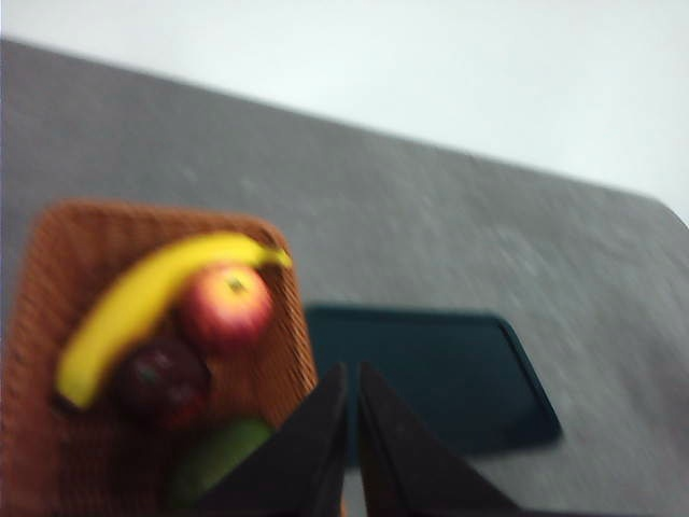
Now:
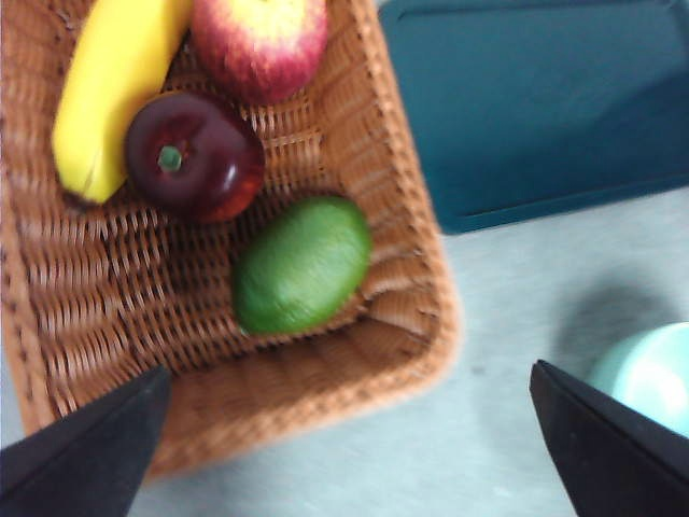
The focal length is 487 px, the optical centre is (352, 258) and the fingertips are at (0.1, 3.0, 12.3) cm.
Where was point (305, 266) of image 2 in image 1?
[227, 464]
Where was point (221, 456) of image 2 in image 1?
out of view
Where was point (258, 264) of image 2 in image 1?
[191, 460]
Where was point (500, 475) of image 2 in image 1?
out of view
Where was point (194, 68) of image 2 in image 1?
[173, 333]
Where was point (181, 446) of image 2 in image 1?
out of view
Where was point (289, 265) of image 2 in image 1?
[214, 462]
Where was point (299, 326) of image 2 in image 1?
out of view
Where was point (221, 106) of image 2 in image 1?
[191, 348]
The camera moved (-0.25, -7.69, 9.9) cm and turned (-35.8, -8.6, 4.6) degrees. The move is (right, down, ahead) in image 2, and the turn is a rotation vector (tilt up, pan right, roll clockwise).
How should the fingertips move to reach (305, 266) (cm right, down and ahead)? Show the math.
Same point in image 1: (227, 464)
Lens distortion: small
Without the rotation = (227, 464) rotated by (35.8, 8.6, -4.6) degrees = (313, 151)
Disparity in y = 151 - 266 = -115 px
Pixels from centre = 151 - 258 = -107 px
Depth = (focal length · move down - pixels from centre · move ahead) / disparity = (487 · (-7.69) - (-107) · 9.9) / (-115) = (-3745.03 - (-1059.3)) / (-115) = -2685.73 / (-115) = 23.4 cm
Right of the camera = (x - centre x) · depth / focal length = (305 - 352) · 23.4 / 487 = -2.3 cm
Down from the camera = (y - centre y) · depth / focal length = (266 - 258) · 23.4 / 487 = 0.4 cm
From the fingertips = (right, down, depth) - fingertips = (-2.3, 0.4, 23.4) - (0.1, 3.0, 12.3) = (-2.4, -2.6, 11.1) cm
Would the fingertips close on that exact spot? no
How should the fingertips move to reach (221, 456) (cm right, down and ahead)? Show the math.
Same point in image 1: out of view, so can't triangulate
Estimated depth ≈ 20.9 cm
Right of the camera = (x - centre x) · depth / focal length = (221 - 352) · 20.9 / 487 = -5.6 cm
Down from the camera = (y - centre y) · depth / focal length = (456 - 258) · 20.9 / 487 = 8.5 cm
From the fingertips = (right, down, depth) - fingertips = (-5.6, 8.5, 20.9) - (0.1, 3.0, 12.3) = (-5.7, 5.5, 8.6) cm
Would the fingertips close on that exact spot? no
